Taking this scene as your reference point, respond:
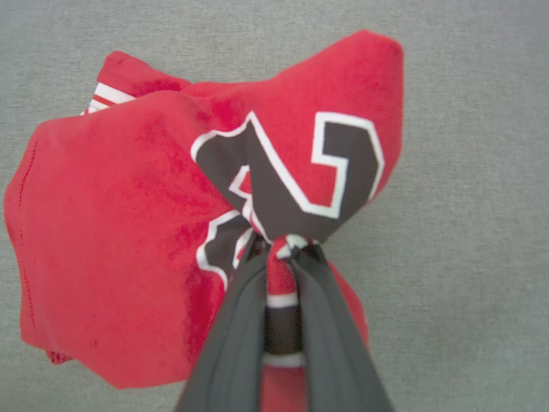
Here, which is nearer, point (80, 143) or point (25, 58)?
point (80, 143)

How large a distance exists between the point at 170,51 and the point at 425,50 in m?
0.19

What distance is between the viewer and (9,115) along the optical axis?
0.20 m

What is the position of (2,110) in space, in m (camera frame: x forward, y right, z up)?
(0.201, -0.204, 0.072)

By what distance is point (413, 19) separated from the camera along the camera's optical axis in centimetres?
20.8

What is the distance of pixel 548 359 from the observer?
166 mm

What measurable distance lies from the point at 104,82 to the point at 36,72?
73mm

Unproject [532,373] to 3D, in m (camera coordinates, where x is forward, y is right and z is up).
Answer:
(0.165, 0.161, -0.106)

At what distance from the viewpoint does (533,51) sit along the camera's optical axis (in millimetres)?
202

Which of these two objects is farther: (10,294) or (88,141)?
(10,294)

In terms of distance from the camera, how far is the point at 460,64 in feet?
0.65

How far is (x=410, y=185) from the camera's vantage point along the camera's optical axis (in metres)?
0.18

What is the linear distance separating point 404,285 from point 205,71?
19.9 cm

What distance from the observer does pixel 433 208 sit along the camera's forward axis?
0.591ft

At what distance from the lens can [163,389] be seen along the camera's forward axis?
175 millimetres

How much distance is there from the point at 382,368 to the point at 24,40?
0.36 meters

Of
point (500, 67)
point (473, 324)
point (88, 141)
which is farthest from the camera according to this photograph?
point (500, 67)
